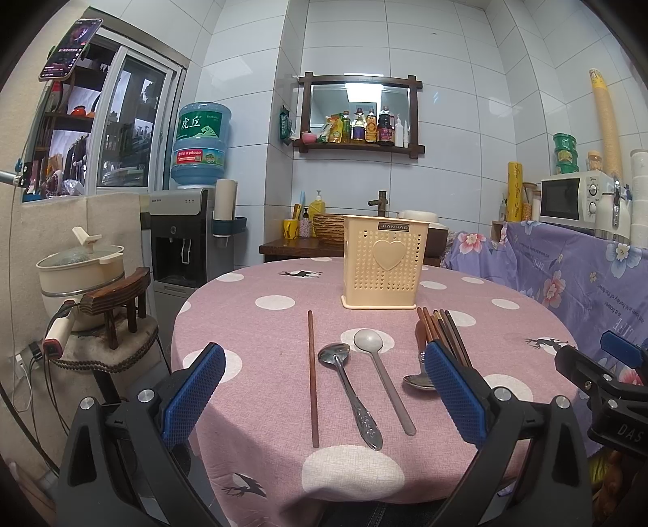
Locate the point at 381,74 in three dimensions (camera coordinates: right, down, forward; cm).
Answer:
(36.2, -125.7, 118.6)

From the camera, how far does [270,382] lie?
221 mm

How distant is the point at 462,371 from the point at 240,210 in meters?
1.189

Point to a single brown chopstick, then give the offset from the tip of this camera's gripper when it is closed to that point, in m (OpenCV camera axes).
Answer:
(312, 378), offset (-0.012, 0.071, 0.103)

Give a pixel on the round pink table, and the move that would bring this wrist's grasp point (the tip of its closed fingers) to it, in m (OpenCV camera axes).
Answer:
[264,404], offset (-0.052, 0.080, 0.060)

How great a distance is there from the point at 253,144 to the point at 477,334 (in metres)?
1.155

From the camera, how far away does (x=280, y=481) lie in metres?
0.123

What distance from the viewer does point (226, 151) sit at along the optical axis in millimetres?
1066

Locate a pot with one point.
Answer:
(81, 268)

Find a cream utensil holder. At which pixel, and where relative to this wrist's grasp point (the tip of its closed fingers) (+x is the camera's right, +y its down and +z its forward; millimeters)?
(383, 264), offset (97, -47, 268)

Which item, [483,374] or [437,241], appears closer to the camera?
[483,374]

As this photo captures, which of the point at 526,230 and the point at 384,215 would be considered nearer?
the point at 526,230

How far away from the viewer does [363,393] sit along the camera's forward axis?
0.699 feet

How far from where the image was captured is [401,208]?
1384 millimetres

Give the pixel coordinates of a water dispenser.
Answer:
(181, 235)

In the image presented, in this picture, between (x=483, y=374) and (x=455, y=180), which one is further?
(x=455, y=180)

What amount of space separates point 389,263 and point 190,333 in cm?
32.1

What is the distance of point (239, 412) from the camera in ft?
0.579

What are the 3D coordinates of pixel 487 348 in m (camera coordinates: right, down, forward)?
(0.226, 0.106, 0.280)

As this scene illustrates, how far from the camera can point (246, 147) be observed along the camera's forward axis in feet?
3.437

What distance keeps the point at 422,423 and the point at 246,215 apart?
113.2cm

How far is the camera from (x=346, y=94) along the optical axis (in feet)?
4.170
